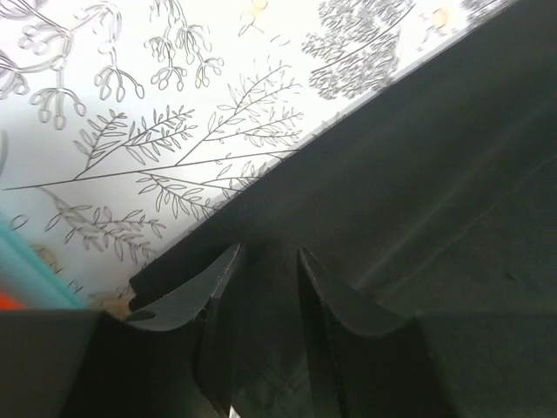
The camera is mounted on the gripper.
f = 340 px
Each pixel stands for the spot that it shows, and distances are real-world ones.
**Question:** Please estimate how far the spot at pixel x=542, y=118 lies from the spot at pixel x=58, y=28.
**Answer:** 24.9 cm

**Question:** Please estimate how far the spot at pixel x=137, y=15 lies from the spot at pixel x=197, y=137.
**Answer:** 5.1 cm

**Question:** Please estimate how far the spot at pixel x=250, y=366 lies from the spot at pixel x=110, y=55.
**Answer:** 15.6 cm

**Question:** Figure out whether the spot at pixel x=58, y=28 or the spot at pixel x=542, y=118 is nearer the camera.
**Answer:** The spot at pixel x=58, y=28

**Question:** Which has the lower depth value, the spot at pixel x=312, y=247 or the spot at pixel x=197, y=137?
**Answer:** The spot at pixel x=197, y=137

